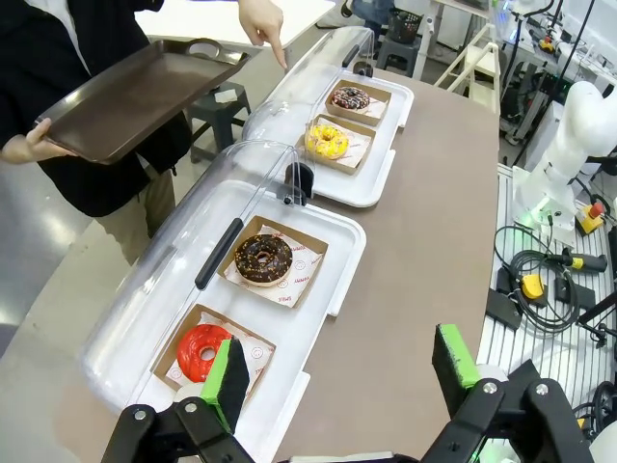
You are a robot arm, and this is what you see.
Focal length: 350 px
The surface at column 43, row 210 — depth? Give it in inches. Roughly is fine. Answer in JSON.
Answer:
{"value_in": 67}
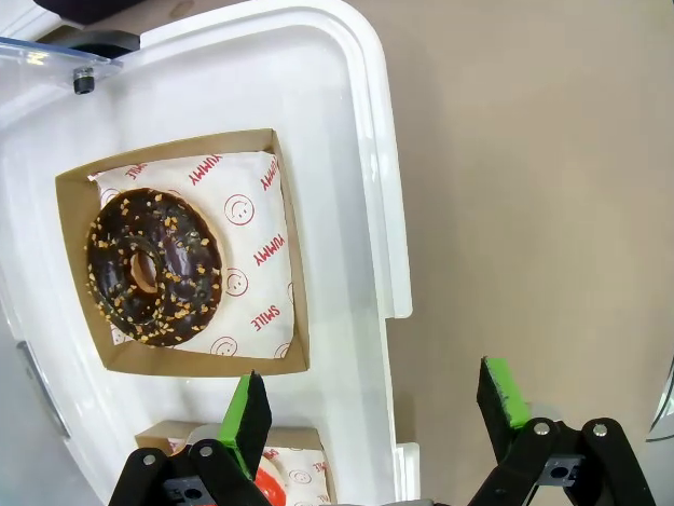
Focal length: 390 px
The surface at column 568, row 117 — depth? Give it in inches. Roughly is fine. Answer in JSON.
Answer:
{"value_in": 8}
